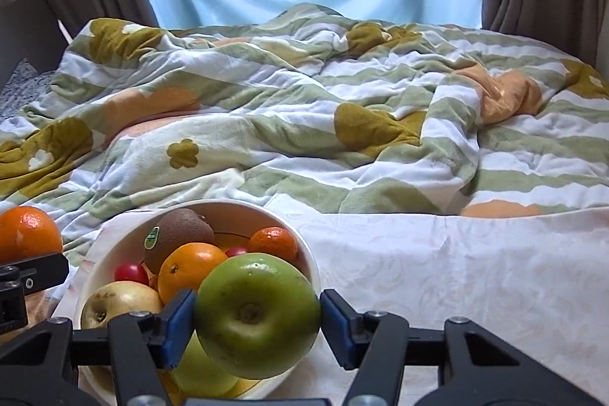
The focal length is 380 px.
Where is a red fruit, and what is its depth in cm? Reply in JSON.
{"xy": [128, 271], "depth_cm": 29.5}
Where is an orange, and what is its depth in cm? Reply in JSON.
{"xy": [22, 232], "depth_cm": 18.0}
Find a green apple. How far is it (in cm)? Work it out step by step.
Position in the image: (257, 312)
Opposite edges: (211, 271), (299, 359)
Apparent span = √((299 - 211)² + (359 - 271)²) = 124 px
Actual span ≈ 4.3 cm
Distance from the camera = focal length × actual span / apparent span = 380 × 4.3 / 124 = 13.2 cm
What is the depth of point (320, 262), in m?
0.301
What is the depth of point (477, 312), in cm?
23.4
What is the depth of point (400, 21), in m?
1.200
